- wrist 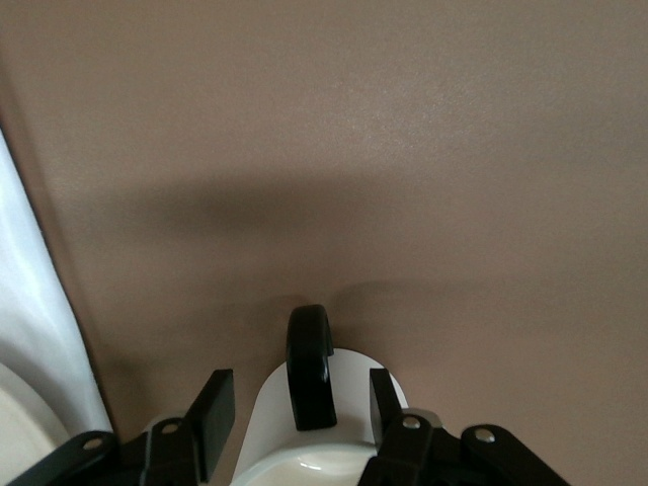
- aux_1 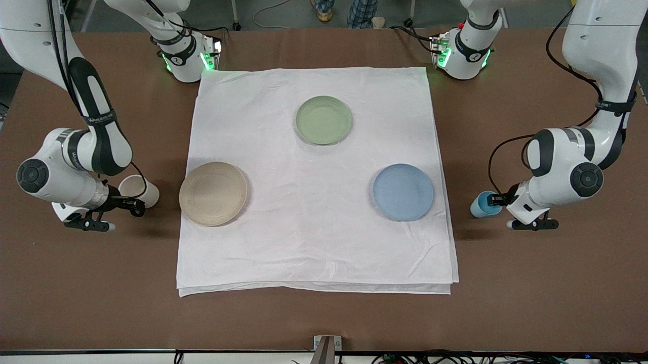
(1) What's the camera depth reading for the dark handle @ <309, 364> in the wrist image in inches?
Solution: 5.9
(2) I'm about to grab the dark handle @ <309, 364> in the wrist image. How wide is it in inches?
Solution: 0.6
